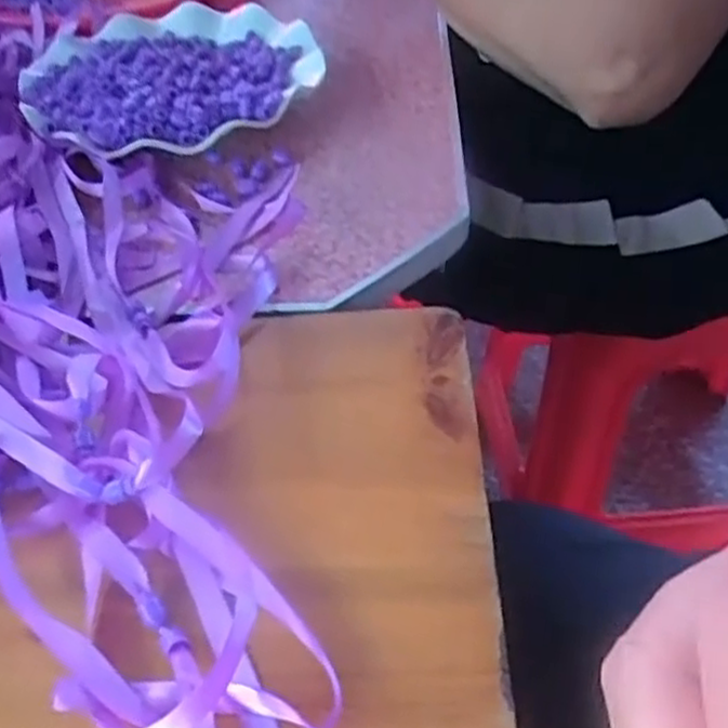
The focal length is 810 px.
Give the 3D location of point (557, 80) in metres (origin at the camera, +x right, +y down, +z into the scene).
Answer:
(0.119, -0.174, 0.500)

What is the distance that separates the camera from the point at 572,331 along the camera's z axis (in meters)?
0.749

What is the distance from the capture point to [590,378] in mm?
828

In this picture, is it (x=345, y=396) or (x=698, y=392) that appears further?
(x=698, y=392)

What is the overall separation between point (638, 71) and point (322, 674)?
38.3 centimetres

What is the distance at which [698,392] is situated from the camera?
127.7cm

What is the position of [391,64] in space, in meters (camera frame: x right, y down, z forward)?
(0.018, -0.203, 0.552)

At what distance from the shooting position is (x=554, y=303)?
71.3 centimetres

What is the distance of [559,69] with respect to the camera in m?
0.490

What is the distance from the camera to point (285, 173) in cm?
44.9

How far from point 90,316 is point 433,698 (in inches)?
9.20

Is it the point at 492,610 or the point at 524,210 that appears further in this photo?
the point at 524,210

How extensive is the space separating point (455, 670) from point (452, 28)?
458mm

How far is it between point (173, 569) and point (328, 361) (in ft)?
0.365

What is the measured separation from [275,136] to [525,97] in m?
0.183

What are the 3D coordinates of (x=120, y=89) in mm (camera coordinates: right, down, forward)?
(-141, -159, 470)

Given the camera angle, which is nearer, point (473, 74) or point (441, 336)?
point (441, 336)

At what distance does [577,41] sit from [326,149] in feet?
0.529

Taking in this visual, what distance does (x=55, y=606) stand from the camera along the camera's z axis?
27.6 centimetres

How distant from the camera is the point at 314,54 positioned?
1.708 feet

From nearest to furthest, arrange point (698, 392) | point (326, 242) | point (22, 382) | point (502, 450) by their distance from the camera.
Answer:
point (22, 382), point (326, 242), point (502, 450), point (698, 392)

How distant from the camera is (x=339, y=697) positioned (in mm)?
245

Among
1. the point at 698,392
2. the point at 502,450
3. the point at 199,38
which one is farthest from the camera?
the point at 698,392
